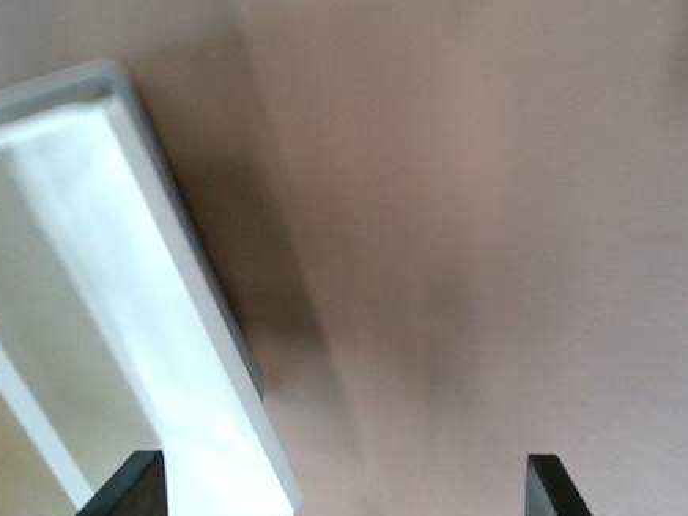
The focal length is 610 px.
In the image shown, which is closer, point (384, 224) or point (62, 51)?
point (384, 224)

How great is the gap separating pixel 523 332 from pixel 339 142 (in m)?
0.137

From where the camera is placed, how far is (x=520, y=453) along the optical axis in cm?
34.7

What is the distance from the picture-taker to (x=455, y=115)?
0.884 ft

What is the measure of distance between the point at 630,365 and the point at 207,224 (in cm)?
29.5

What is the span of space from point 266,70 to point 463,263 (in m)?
0.148

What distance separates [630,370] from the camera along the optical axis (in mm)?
273

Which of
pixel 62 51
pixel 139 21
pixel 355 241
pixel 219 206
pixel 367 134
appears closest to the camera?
pixel 367 134

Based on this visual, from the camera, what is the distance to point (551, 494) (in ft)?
0.414

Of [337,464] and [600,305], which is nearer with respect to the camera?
[600,305]

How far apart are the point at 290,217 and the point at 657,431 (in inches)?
9.17

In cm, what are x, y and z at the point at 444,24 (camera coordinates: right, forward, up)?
(4.2, 25.2, 9.8)

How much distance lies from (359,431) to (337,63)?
268mm

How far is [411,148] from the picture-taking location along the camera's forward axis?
0.963ft

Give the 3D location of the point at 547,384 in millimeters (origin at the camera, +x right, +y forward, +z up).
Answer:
(105, 310, -66)

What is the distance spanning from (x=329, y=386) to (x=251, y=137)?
0.611 feet

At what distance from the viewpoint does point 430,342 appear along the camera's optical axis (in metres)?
0.351

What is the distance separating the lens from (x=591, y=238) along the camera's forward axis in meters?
0.255

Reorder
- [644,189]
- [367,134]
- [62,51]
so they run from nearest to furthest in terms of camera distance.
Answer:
[644,189] < [367,134] < [62,51]

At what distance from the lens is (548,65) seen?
9.12 inches

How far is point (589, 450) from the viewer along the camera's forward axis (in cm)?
31.2

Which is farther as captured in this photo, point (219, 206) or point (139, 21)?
point (219, 206)

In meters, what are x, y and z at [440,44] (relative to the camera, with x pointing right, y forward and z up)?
(0.041, 0.258, 0.091)
